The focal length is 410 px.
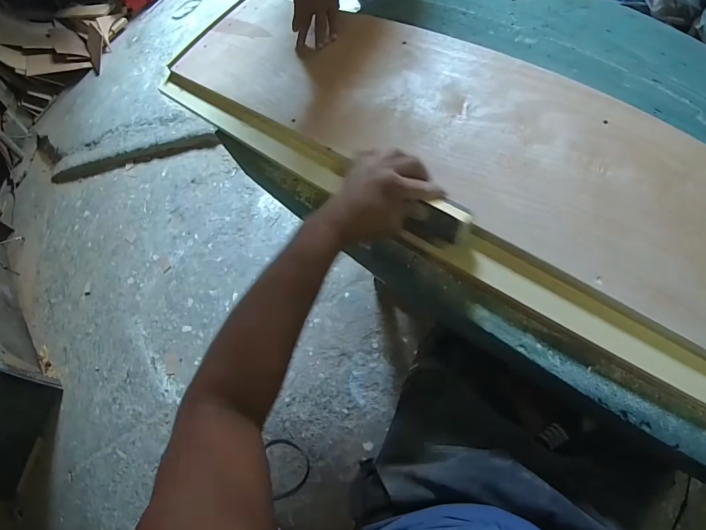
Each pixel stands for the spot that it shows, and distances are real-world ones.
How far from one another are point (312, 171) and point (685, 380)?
1.955ft

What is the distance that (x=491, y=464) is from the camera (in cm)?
45.9

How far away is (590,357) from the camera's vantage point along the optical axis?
41.2 cm

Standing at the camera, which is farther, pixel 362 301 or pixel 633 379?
pixel 362 301

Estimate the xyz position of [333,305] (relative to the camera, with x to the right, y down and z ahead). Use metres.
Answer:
(-0.061, 0.125, 1.255)

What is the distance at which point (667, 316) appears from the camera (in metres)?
0.364

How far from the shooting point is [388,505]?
1.542 ft

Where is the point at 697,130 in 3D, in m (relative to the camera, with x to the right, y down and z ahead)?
(0.562, -0.222, 0.464)

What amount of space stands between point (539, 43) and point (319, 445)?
3.803 ft

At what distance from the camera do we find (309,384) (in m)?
1.194

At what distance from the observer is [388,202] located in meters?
0.454

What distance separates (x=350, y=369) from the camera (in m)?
1.174

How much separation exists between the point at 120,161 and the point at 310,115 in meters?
1.678

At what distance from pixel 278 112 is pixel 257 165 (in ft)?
0.338

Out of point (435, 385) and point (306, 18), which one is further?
point (306, 18)

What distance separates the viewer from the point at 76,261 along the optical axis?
1755 mm

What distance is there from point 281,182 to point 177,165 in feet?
4.521

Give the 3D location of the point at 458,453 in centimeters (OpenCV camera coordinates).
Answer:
(13.0, 25.8, 49.6)

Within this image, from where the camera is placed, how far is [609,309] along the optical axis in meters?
0.399

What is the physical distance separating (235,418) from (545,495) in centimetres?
36.3

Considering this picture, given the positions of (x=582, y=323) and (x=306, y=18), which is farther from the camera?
(x=306, y=18)

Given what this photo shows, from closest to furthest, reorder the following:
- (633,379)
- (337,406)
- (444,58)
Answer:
(633,379), (444,58), (337,406)

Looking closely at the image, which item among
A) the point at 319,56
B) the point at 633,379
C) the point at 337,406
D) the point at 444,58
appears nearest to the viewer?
the point at 633,379
